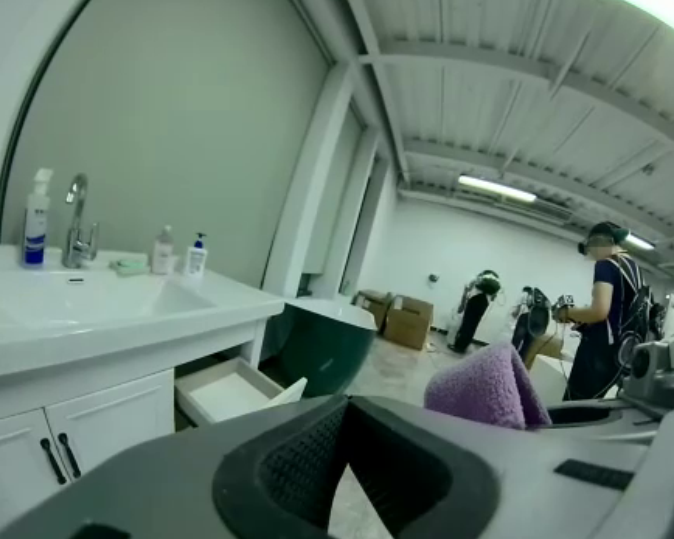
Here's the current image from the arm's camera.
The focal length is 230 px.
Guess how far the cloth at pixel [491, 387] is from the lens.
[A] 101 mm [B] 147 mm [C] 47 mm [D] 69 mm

D

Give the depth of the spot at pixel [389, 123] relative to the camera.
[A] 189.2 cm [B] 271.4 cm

B

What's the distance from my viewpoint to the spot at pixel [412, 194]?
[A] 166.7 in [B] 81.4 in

A

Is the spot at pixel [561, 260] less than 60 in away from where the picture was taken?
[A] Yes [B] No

B

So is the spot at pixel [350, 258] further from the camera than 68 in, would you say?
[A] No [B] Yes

B

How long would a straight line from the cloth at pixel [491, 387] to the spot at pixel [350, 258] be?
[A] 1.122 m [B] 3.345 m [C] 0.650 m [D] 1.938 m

B

